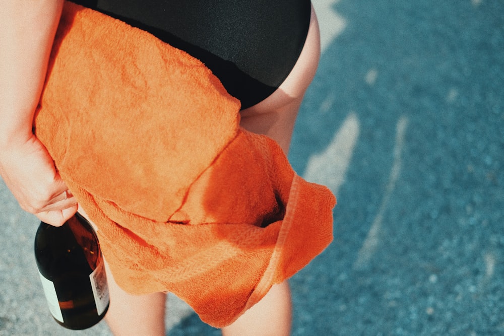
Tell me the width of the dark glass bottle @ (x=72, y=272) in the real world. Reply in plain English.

3.5in wide.

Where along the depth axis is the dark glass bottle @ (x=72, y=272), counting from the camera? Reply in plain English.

Estimated at 37.5in.

